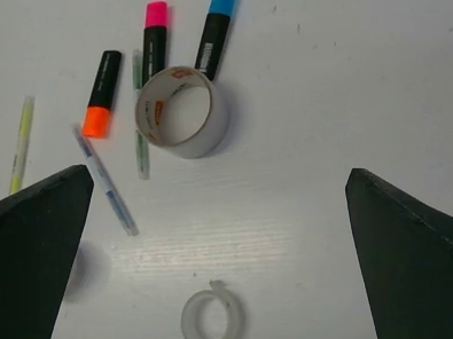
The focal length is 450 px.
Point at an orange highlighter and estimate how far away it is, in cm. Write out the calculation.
Location: (98, 120)
Opposite edges: (93, 138), (112, 51)
Apparent size = sqrt((112 - 93)^2 + (138 - 51)^2) = 89 px
True size ≈ 10.4 cm
Distance from the camera = focal length * true size / apparent size = 450 * 10.4 / 89 = 52.6 cm
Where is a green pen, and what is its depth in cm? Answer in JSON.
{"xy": [143, 152], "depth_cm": 47.7}
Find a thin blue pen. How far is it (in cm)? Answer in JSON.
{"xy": [87, 149], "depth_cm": 49.8}
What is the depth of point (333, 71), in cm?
44.0
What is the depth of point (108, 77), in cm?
51.0
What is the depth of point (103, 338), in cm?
43.1
